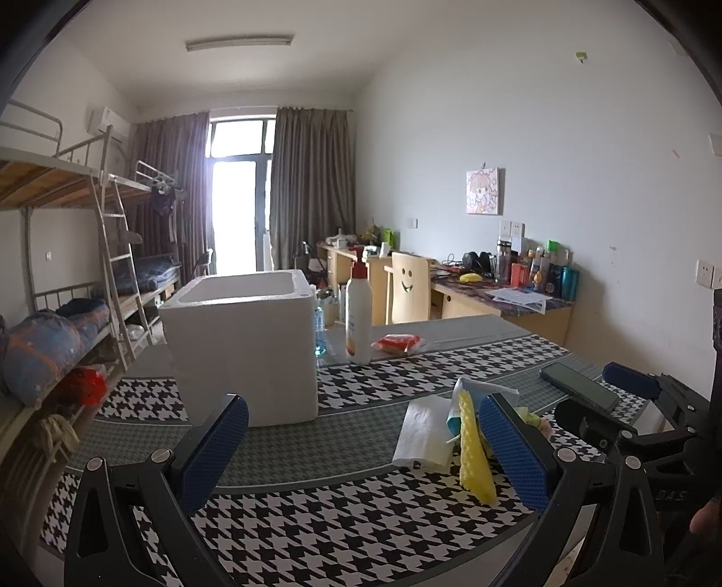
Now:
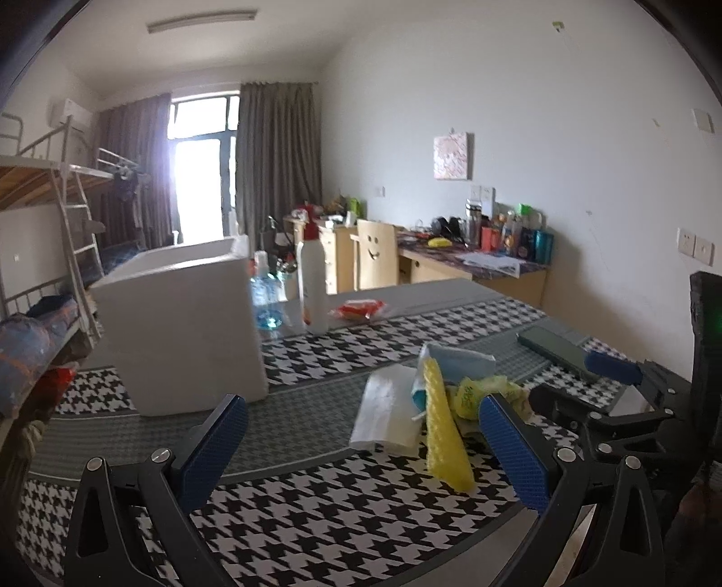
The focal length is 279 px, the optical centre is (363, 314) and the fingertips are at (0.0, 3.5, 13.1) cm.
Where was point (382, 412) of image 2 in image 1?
[420, 435]
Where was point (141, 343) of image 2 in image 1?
[204, 363]
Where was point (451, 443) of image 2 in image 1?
[479, 461]
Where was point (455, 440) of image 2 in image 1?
[482, 459]
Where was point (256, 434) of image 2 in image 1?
[307, 450]
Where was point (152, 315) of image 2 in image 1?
[219, 340]
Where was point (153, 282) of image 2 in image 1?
[220, 311]
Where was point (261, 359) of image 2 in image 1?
[316, 386]
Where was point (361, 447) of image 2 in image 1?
[402, 464]
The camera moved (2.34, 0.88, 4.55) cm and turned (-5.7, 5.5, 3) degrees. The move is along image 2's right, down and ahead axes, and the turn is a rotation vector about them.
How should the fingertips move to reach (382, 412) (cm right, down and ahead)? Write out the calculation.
In image 1: (420, 435)
Lens distortion: too large to triangulate
Depth by eye ≈ 25.3 cm
Right of the camera ≈ 1.8 cm
Down from the camera ≈ 9.2 cm
From the fingertips = (right, down, depth) − fingertips = (1.8, 9.2, 25.3) − (0.0, 3.5, 13.1) = (1.8, 5.7, 12.2) cm
Between the fingers? no
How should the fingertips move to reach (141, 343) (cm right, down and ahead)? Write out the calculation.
In image 1: (204, 363)
Lens distortion: too large to triangulate
Depth by eye ≈ 20.5 cm
Right of the camera ≈ -21.4 cm
Down from the camera ≈ 2.8 cm
From the fingertips = (right, down, depth) − fingertips = (-21.4, 2.8, 20.5) − (0.0, 3.5, 13.1) = (-21.4, -0.7, 7.4) cm
Between the fingers? no
